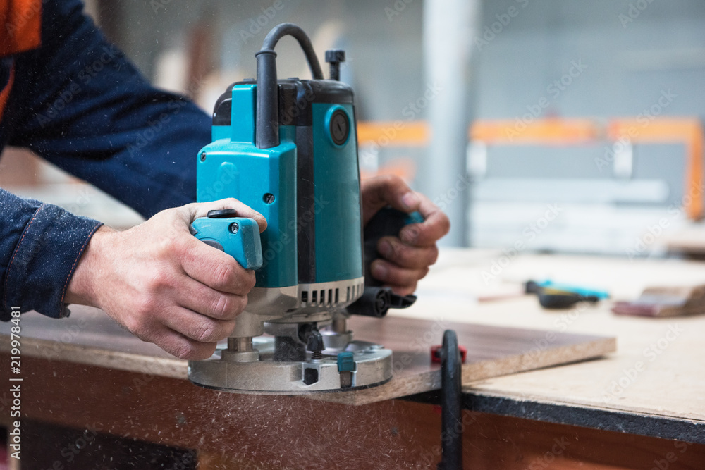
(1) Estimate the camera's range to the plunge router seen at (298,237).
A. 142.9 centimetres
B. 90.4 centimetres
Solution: B
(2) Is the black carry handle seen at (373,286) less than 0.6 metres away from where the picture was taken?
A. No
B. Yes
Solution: A
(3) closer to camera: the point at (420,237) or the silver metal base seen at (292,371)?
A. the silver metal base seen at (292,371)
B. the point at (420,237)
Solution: A
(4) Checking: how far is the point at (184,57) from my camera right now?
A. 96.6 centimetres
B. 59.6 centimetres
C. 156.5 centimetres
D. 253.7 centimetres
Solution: A
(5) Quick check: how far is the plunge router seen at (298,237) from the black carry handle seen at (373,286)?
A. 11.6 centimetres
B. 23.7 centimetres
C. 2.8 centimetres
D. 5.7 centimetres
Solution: B
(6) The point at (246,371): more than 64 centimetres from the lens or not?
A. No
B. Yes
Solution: B
